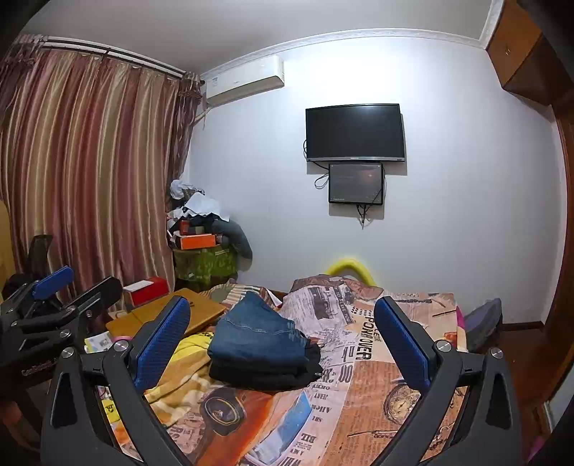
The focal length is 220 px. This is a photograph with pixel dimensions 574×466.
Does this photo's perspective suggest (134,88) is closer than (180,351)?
No

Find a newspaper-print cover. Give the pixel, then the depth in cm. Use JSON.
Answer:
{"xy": [358, 343], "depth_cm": 55.8}

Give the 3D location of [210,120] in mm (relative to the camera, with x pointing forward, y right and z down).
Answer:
(2033, -731, -1233)

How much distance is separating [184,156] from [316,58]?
1.638 metres

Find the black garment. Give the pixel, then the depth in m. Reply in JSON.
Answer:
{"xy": [265, 374], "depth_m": 0.468}

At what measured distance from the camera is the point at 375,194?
139.3 centimetres

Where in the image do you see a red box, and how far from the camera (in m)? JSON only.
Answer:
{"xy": [147, 288], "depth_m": 1.101}

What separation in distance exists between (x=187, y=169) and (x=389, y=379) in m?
2.475

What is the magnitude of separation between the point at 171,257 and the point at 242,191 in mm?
880

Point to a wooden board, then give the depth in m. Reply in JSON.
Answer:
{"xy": [204, 308], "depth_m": 0.960}

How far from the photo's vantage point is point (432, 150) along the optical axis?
3.963ft

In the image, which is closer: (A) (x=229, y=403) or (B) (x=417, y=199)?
(A) (x=229, y=403)

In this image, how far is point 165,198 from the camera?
1.944 m

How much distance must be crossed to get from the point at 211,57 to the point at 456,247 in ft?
9.200

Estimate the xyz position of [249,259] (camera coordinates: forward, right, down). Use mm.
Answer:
(2028, -280, 203)

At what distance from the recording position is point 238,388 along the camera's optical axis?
481 millimetres

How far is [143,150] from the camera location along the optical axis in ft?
5.261

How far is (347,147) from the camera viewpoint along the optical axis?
1432 mm

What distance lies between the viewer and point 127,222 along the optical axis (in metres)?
1.525

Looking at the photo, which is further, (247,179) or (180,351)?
(247,179)

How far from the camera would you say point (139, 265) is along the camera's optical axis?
162.0 cm
